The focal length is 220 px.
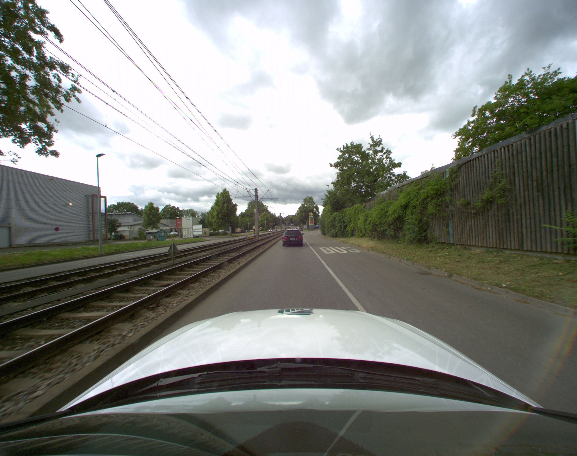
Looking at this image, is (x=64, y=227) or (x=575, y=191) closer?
(x=575, y=191)

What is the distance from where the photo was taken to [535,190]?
221 inches

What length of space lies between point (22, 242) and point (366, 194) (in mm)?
41488

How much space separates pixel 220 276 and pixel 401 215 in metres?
9.92

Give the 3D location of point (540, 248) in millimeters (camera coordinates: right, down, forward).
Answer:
(6393, 564, 5569)

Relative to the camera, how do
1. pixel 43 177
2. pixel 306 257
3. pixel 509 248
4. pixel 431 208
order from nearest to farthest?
pixel 509 248
pixel 431 208
pixel 306 257
pixel 43 177

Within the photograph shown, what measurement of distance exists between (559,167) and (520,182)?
35.1 inches

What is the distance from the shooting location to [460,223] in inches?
321

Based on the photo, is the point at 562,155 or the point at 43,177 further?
the point at 43,177

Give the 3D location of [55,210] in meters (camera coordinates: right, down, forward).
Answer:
(-32.21, -2.20, 29.35)

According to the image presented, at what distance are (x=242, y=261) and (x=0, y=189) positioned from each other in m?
33.3

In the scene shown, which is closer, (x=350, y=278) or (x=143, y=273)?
(x=350, y=278)

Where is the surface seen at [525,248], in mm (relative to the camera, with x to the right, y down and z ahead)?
(6387, 591, 5913)

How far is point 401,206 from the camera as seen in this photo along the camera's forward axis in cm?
1162

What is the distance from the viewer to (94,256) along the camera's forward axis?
54.8 feet

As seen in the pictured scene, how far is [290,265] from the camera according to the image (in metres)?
8.96

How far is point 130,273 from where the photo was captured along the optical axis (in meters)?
7.95

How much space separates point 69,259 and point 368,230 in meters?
21.2

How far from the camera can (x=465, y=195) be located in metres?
7.83

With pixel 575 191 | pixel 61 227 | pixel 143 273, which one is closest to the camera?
pixel 575 191

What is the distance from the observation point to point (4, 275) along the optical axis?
388 inches

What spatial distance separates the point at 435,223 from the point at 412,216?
99cm

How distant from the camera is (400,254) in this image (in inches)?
391
